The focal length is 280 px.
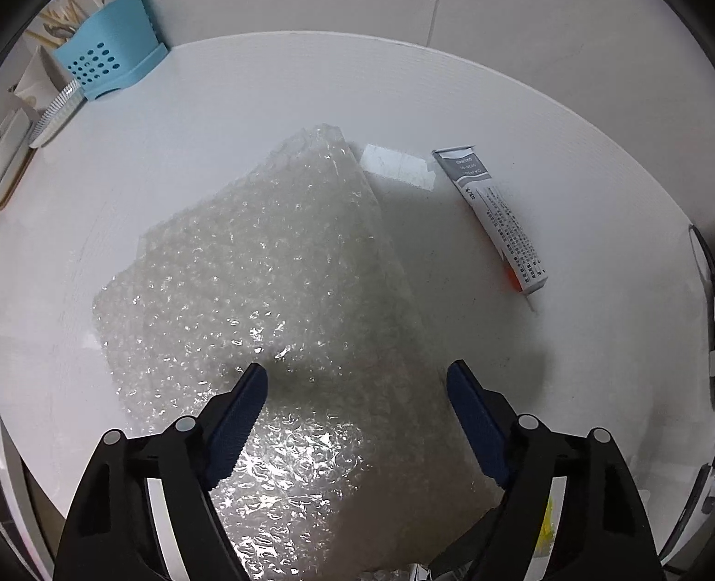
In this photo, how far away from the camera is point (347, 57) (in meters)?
0.176

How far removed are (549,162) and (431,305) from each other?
14.7 centimetres

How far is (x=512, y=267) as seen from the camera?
12.6cm

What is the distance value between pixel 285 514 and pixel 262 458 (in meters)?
0.034

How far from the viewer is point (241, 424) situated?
0.278 ft

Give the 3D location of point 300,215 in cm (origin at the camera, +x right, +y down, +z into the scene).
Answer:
(-2.9, -3.8, 13.9)

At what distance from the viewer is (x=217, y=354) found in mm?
122

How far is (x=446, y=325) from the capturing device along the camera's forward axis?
12.8 centimetres

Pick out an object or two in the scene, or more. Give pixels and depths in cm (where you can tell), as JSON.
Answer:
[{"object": "white table", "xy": [220, 109], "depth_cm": 16.2}, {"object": "blue utensil caddy", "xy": [109, 59]}, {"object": "small grey tube", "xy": [497, 216], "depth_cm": 12.9}]

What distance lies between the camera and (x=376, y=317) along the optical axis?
0.419 ft

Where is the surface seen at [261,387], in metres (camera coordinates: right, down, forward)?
(-0.039, 0.039, 0.105)

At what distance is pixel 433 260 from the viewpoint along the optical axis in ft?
0.442

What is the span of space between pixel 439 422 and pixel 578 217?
0.531 feet

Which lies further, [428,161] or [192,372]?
[428,161]

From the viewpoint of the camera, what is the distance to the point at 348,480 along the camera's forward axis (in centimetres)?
11.0

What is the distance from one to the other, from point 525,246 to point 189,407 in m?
0.188

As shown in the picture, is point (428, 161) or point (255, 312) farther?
point (428, 161)

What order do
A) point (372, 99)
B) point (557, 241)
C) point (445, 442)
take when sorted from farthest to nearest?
1. point (372, 99)
2. point (557, 241)
3. point (445, 442)
